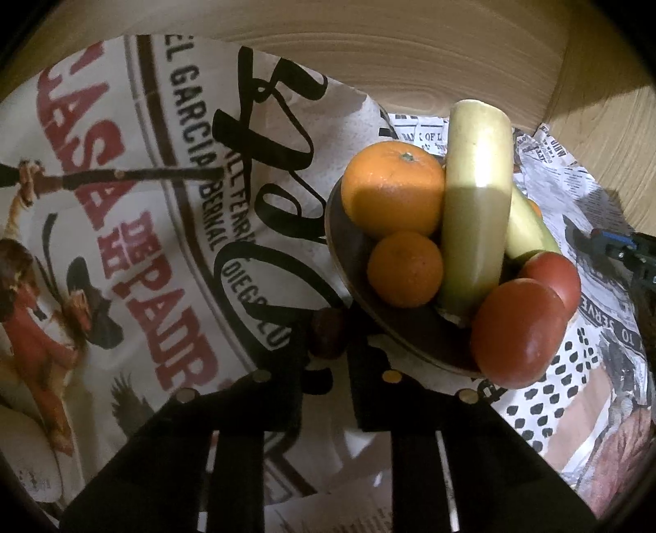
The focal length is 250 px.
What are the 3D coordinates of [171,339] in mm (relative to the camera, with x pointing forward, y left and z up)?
(117, 88, -42)

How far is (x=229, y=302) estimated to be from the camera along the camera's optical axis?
134 mm

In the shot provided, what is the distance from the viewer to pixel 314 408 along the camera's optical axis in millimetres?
106

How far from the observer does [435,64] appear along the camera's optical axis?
18.5 cm

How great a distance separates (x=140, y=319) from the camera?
11.8 cm

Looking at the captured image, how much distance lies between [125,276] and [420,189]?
0.532 feet

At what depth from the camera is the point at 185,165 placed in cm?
9.5

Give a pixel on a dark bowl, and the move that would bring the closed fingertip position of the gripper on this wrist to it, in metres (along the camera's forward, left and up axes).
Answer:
(412, 346), offset (-0.027, -0.038, -0.002)

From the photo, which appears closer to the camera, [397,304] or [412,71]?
[397,304]

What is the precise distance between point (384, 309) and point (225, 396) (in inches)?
3.14

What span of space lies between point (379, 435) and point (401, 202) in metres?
0.115

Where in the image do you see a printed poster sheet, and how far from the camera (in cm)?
(122, 204), 8.8 cm

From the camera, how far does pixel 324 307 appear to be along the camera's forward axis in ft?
0.439

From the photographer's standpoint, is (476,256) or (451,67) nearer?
(476,256)

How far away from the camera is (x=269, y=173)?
0.474 feet

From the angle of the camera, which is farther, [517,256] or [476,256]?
[517,256]

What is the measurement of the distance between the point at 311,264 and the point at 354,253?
2.9 cm

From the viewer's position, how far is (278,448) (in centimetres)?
9.3

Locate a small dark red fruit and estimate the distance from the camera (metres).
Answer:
[325, 328], 0.119 metres

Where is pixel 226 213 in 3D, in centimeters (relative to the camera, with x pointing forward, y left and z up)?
(13.3, 5.8, 2.9)
